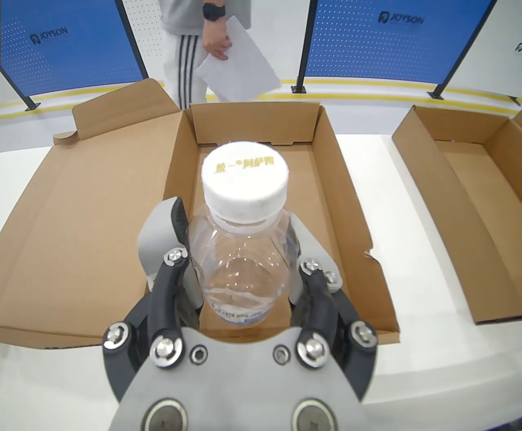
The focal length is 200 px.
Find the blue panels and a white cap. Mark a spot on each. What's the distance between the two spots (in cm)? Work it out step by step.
Blue panels: pixel (367, 45), depth ≈ 161.1 cm
White cap: pixel (244, 179), depth ≈ 8.1 cm
Offset across the image ≈ 185.7 cm
Depth offset = 161.1 − 8.1 = 153.0 cm
Straight-line distance = √(offset across the image² + depth offset²) = √(185.7² + 153.0²) = 240.6 cm
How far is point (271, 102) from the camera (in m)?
0.294
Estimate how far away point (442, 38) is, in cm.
151.2
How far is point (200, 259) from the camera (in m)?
0.100
